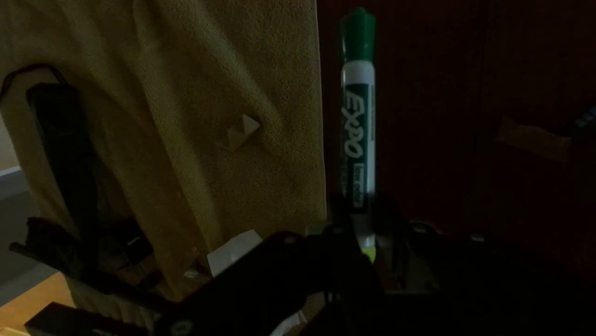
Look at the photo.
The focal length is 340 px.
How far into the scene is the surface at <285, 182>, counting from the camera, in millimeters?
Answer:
441 millimeters
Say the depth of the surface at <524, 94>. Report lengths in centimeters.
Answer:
32.4 centimeters
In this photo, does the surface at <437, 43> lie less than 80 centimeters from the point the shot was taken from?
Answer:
yes
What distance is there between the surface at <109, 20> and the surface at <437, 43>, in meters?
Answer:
0.413 meters
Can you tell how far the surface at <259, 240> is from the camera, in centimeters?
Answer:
47.3 centimeters
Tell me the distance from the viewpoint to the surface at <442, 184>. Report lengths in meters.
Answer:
0.382 meters
